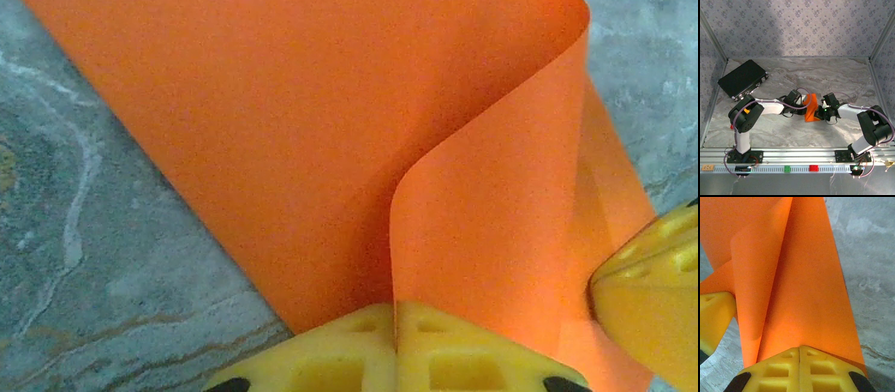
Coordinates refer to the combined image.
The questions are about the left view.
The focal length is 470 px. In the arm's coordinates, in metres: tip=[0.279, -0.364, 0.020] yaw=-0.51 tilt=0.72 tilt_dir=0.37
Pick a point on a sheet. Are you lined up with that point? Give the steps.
Sheet: at (309, 67)
Going straight down, the gripper lands at: (386, 326)
Offset right in the image ≈ -0.018 m
Offset up in the image ≈ 0.051 m
Image right, in the arm's axes = (cos(yaw), sin(yaw)) = (cos(-0.51), sin(-0.51)) = (0.873, -0.488)
Image up, in the arm's axes = (-sin(yaw), cos(yaw)) = (0.488, 0.873)
Move = offset right × image right + offset up × image up = -0.018 × (0.873, -0.488) + 0.051 × (0.488, 0.873) = (0.009, 0.053) m
Goal = tip + move = (0.279, -0.364) + (0.009, 0.053) = (0.288, -0.311) m
Length of the move = √(0.009² + 0.053²) = 0.054 m
Lined up (within 0.02 m)? 0.054 ≥ 0.02, so no
